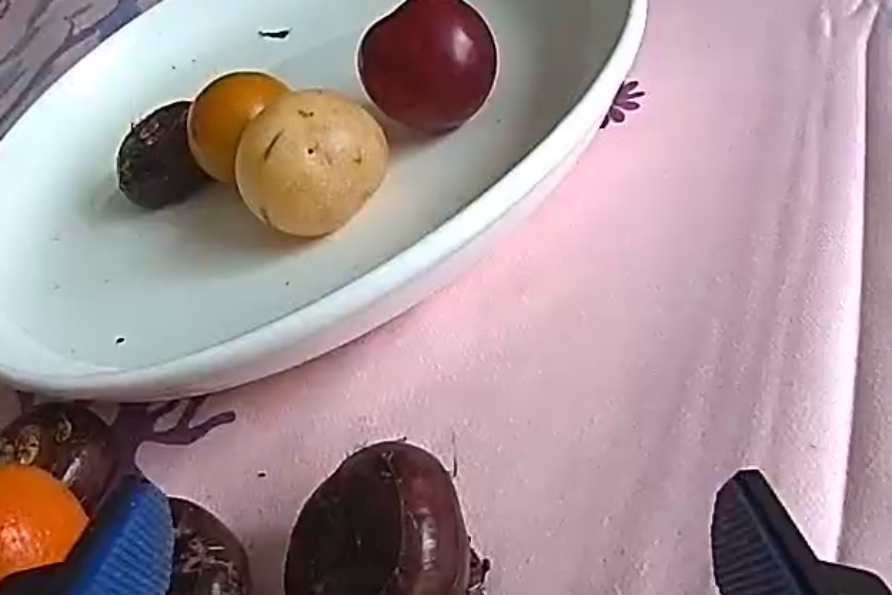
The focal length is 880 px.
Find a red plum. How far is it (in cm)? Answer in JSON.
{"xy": [424, 62], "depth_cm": 25.0}
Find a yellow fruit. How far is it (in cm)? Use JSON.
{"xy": [311, 163], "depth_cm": 23.7}
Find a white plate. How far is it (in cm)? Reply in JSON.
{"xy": [184, 313], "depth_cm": 25.0}
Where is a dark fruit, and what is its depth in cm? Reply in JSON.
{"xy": [377, 552], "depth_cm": 15.0}
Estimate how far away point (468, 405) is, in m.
0.201
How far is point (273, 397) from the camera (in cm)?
22.4
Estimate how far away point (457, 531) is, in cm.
15.5
